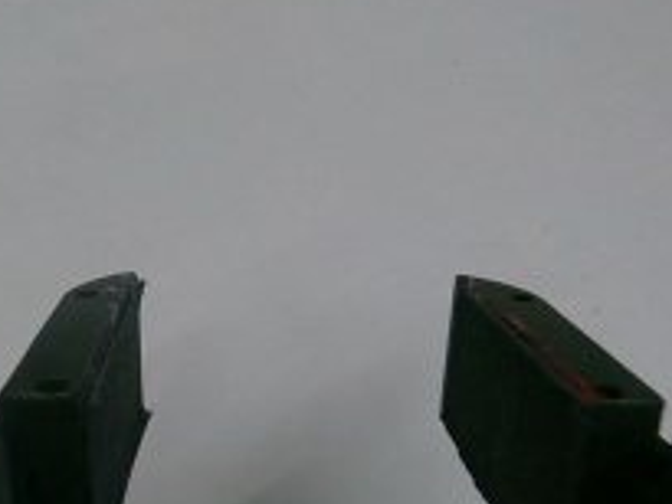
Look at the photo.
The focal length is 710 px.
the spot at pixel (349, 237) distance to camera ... 176 millimeters
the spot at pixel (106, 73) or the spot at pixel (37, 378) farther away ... the spot at pixel (106, 73)
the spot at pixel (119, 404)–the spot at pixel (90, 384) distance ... 13 millimeters
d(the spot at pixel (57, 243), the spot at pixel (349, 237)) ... 70 millimeters
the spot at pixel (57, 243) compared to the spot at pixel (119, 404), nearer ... the spot at pixel (119, 404)
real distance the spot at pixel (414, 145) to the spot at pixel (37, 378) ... 149 millimeters
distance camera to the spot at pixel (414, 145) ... 205 millimeters
